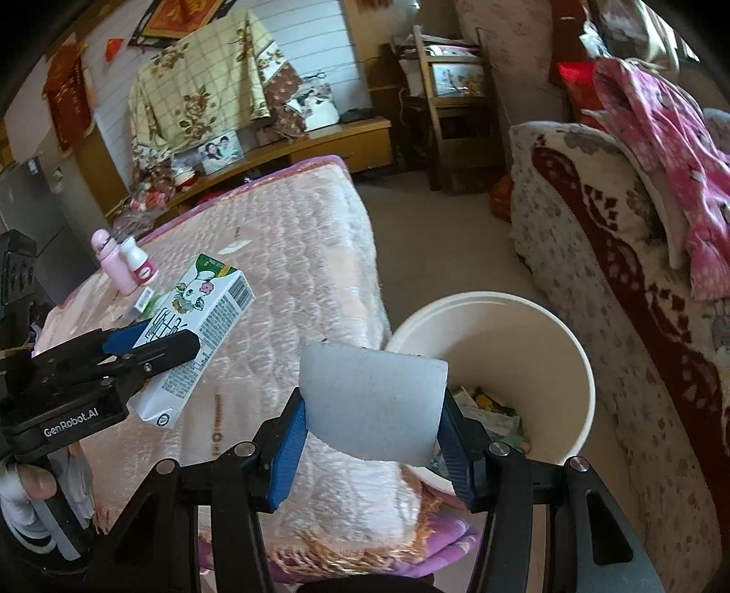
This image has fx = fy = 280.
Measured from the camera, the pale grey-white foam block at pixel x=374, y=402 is 10 cm away.
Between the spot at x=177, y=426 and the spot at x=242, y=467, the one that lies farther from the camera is the spot at x=177, y=426.
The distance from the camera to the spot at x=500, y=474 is 6 cm.
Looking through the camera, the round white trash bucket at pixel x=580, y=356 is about 27 cm away.
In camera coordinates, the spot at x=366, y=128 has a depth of 117 cm.
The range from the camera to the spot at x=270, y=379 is 24 cm.
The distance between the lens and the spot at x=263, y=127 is 129 cm.
